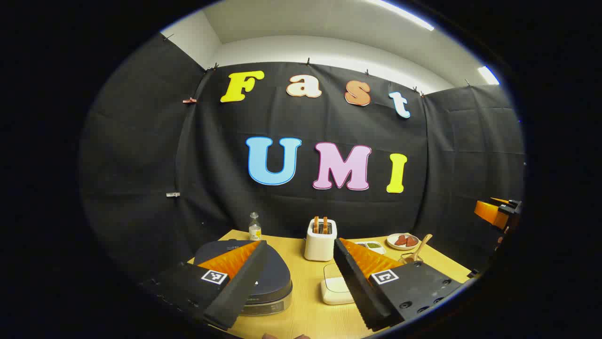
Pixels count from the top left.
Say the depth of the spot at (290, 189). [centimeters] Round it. Approximately 82 centimeters
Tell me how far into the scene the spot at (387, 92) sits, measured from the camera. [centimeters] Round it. Approximately 85 centimeters
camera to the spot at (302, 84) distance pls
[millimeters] Approximately 853 millimeters
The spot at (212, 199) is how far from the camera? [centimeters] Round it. Approximately 81 centimeters
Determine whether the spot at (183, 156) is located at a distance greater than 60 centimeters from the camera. Yes
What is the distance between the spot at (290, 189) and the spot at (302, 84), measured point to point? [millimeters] Approximately 778 millimeters
